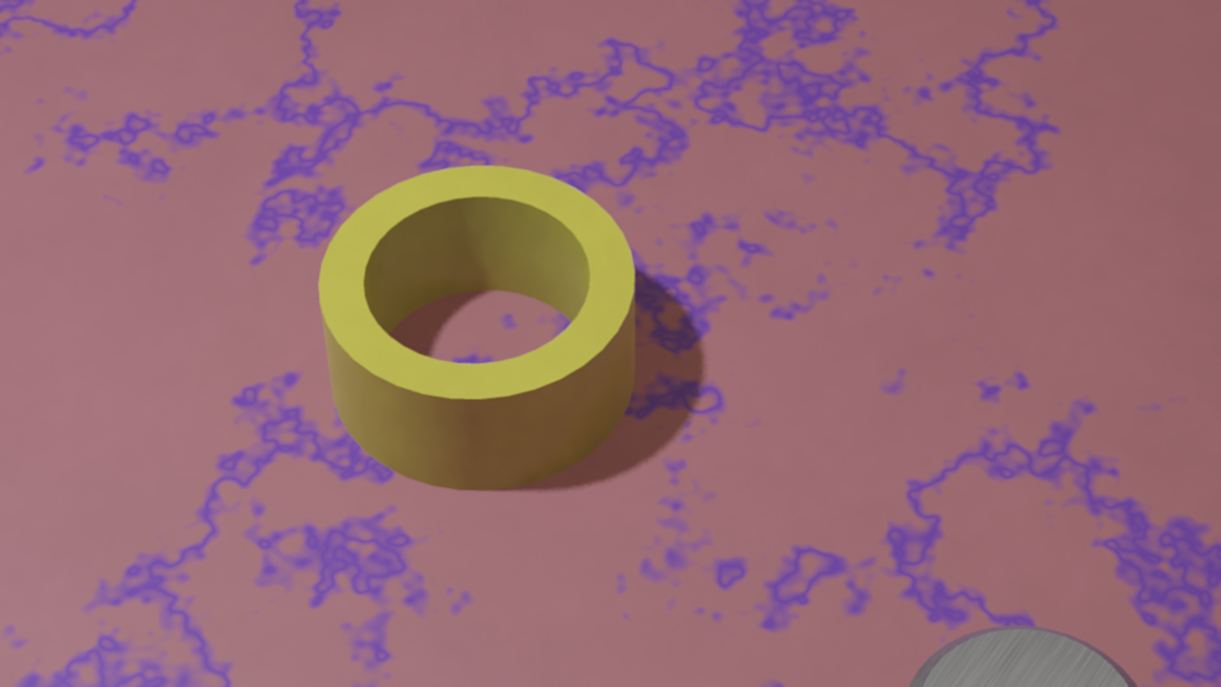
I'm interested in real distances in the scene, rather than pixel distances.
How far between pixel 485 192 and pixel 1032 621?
0.775 feet

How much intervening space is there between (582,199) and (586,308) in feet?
0.164

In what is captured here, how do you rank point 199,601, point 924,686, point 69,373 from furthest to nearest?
point 69,373, point 199,601, point 924,686

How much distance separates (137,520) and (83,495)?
0.87 inches

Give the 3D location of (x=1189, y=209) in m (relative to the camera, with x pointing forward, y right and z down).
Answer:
(0.989, 0.212, -0.049)

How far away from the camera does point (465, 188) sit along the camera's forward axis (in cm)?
93.2

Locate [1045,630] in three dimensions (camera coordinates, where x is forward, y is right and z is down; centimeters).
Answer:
(72.1, 11.6, 7.6)

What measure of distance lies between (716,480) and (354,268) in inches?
5.55

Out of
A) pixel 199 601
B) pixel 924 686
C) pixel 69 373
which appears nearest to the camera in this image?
pixel 924 686

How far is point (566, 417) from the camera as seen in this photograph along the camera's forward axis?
892mm

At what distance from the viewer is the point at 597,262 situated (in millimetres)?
909

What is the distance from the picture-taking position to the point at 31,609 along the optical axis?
876 mm

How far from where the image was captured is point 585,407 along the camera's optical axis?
0.896m

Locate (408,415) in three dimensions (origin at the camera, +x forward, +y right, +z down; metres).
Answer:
(0.884, -0.066, 0.024)

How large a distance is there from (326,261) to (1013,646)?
301 mm

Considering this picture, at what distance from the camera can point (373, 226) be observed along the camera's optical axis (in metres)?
0.921

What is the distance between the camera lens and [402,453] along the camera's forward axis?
0.901 m

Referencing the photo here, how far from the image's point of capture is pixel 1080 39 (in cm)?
104.9

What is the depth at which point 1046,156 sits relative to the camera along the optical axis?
3.305 feet

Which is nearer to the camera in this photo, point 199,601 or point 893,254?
point 199,601

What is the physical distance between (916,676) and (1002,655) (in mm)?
23

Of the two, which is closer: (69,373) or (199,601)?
(199,601)
